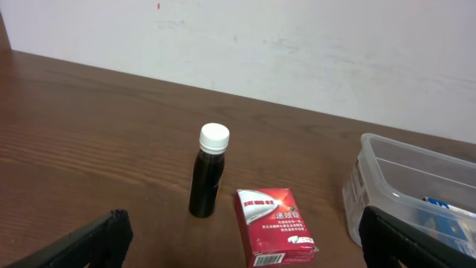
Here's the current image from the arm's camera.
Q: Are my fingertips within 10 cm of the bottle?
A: no
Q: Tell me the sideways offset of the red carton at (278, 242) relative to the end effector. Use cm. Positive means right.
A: 4.0
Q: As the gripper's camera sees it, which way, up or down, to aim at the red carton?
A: down
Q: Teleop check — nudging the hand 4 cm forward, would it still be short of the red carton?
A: yes
